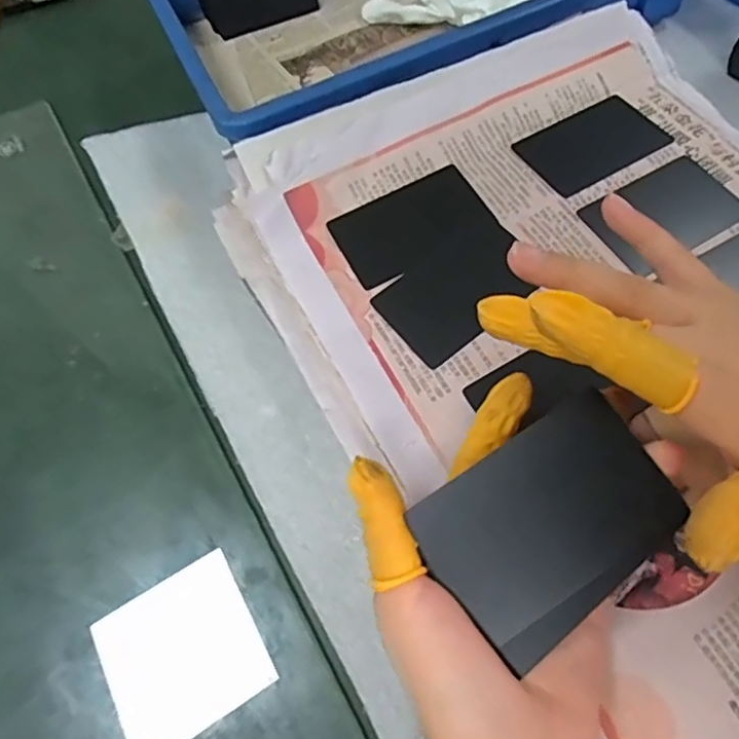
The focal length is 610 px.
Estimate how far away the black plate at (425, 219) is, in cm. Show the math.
Endpoints: (344, 258), (478, 197)
Physical span ≈ 8.4 cm
Span in the image = sqrt((478 - 344)^2 + (258 - 197)^2) = 147 px
Distance = focal length * physical span / span in the image = 610 * 8.4 / 147 = 34.9 cm
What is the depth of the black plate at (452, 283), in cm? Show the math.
Endpoints: (399, 336), (512, 239)
Physical span ≈ 8.0 cm
Span in the image = sqrt((512 - 399)^2 + (336 - 239)^2) = 149 px
Distance = focal length * physical span / span in the image = 610 * 8.0 / 149 = 32.8 cm
